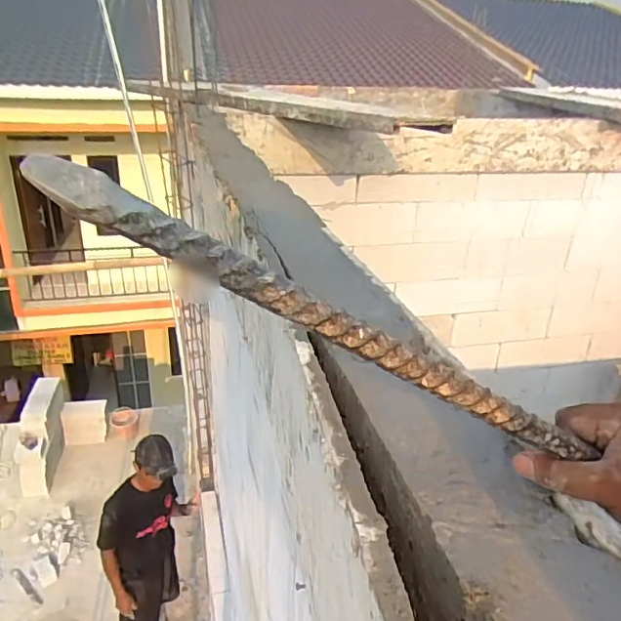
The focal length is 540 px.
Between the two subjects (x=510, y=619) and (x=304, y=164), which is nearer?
(x=510, y=619)

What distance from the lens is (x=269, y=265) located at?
2.343ft

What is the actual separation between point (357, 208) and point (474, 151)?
647mm

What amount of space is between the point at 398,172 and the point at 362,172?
207 millimetres

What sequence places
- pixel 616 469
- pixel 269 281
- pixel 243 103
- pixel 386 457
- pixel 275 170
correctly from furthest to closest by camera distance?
pixel 243 103 → pixel 275 170 → pixel 386 457 → pixel 616 469 → pixel 269 281

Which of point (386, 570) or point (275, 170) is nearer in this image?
point (386, 570)

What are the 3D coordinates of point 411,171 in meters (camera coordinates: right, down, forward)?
(0.519, -0.714, 2.793)

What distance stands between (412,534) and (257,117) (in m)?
2.451

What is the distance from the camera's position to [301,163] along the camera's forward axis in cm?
254.0

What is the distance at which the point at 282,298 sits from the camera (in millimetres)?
255

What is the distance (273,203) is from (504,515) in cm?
80.0

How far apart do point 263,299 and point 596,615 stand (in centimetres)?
22.3

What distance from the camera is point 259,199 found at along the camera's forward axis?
1042 millimetres

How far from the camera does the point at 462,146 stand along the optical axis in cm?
272.3

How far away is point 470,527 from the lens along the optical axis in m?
0.310

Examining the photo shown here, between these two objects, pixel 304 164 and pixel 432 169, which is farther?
pixel 432 169

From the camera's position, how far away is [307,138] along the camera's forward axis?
99.06 inches

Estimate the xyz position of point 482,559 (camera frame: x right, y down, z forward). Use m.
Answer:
(0.092, 0.133, 0.289)

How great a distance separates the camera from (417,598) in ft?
1.097

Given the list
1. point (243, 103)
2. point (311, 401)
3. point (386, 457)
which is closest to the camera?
point (386, 457)

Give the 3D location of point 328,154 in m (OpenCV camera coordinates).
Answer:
(0.086, -0.738, 2.578)

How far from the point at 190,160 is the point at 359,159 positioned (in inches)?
31.64

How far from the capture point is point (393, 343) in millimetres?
281
